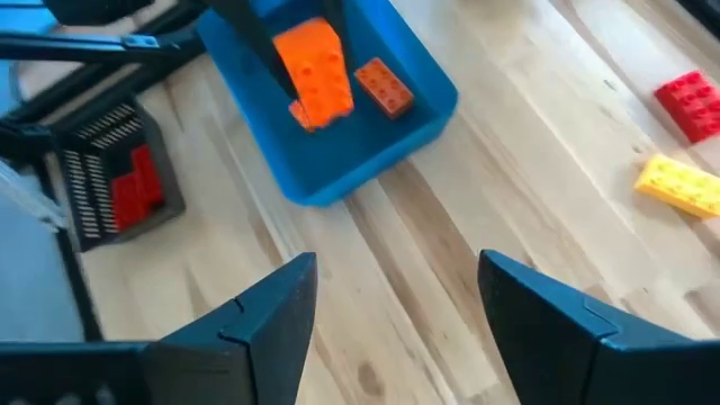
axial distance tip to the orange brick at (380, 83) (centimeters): 31.8
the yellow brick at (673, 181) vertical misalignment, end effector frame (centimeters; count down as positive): 4.0
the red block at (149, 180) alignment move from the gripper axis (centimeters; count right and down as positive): (-26.1, 6.5)
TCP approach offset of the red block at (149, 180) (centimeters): 30.0
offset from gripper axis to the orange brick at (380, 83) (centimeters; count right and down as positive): (0.3, -3.9)
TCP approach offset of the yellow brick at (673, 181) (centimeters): 21.7
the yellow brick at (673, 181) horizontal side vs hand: right
